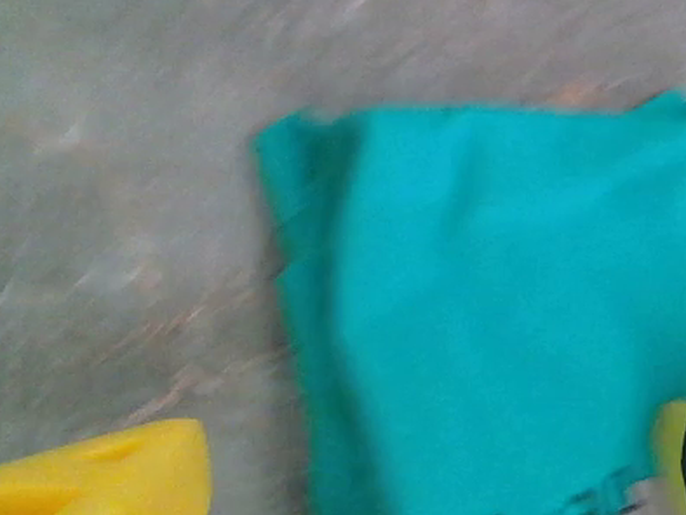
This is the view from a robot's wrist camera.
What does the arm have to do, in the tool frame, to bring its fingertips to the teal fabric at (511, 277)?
In the end effector's own frame, reaching the teal fabric at (511, 277) takes a move of 1.9 cm to the right, 3.9 cm down and 9.7 cm forward.
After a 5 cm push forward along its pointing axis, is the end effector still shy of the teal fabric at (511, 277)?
yes
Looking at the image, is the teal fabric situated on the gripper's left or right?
To grasp the teal fabric, the jaws have to slide right.
